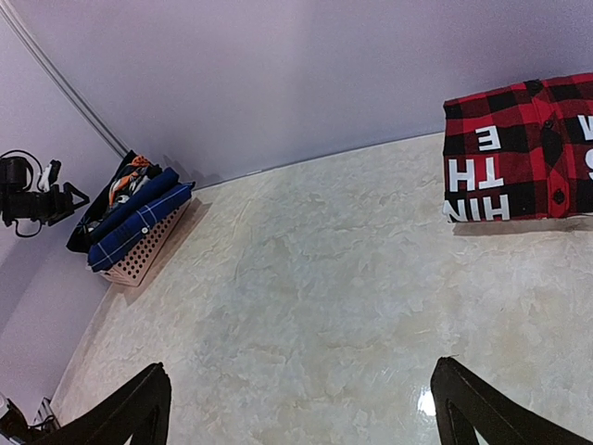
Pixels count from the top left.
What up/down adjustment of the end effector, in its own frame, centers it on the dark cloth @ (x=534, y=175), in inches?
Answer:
Move 0.9 inches up.
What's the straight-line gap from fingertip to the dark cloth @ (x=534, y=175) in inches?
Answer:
Close to 12.0 inches.
